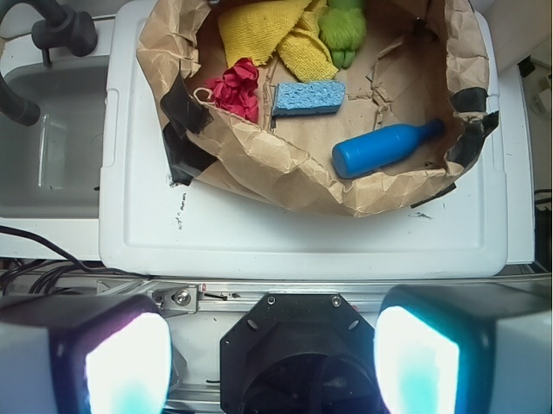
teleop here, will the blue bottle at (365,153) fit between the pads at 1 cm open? no
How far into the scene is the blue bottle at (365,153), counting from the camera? approx. 25.8 cm
